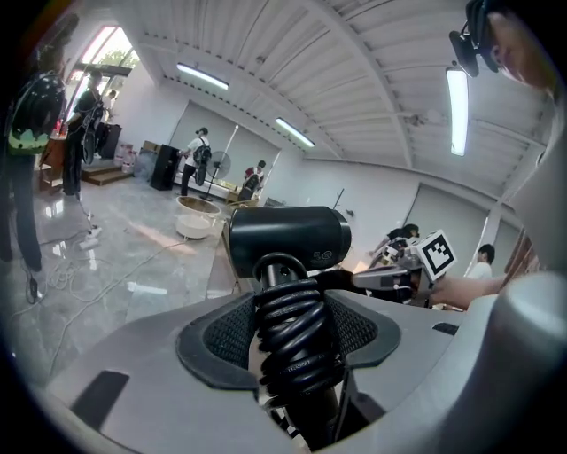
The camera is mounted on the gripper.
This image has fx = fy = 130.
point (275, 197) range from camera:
17 feet
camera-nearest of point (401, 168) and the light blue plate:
not found
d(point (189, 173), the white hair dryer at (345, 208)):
no white hair dryer in this image
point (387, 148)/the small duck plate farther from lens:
small duck plate not visible
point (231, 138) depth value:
12 feet
